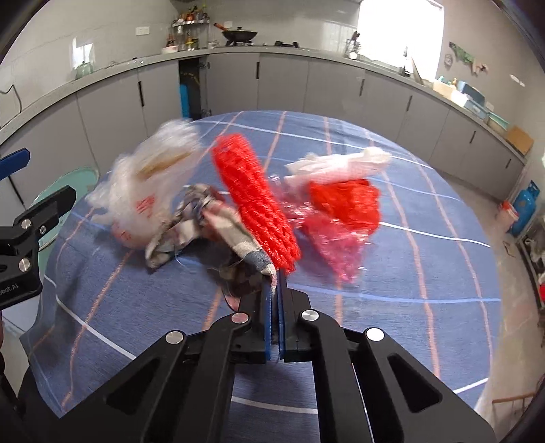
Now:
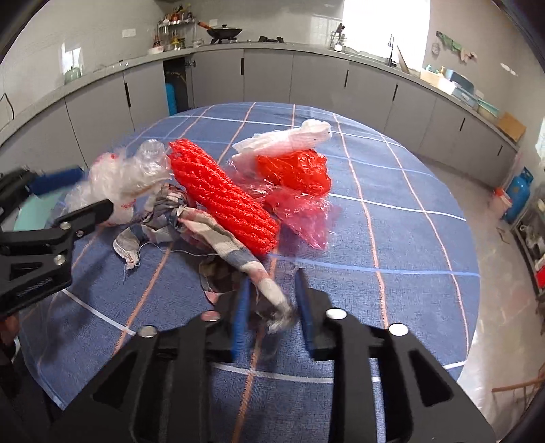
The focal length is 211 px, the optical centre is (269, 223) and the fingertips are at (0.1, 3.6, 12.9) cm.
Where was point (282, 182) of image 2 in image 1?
[332, 213]
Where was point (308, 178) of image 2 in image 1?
[361, 215]
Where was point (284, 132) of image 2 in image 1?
[342, 157]
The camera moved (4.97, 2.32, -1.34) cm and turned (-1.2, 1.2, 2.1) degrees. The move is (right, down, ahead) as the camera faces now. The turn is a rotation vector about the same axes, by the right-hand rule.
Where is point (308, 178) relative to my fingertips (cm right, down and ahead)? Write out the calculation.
Match in image 1: (361, 215)
Lens distortion: too large to triangulate
Depth by eye ≈ 18.3 cm
Right of the camera ≈ 3.5 cm
Down from the camera ≈ -4.0 cm
From the fingertips = (right, down, depth) - fingertips = (3.5, -4.0, 18.3) - (0.1, 3.6, 12.9) = (3.4, -7.6, 5.4) cm
Between the fingers? no
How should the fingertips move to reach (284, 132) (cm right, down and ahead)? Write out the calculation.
Match in image 1: (342, 157)
Lens distortion: too large to triangulate
Depth by eye ≈ 19.5 cm
Right of the camera ≈ 1.5 cm
Down from the camera ≈ -9.0 cm
From the fingertips = (right, down, depth) - fingertips = (1.5, -9.0, 19.5) - (0.1, 3.6, 12.9) = (1.4, -12.6, 6.6) cm
Between the fingers? no
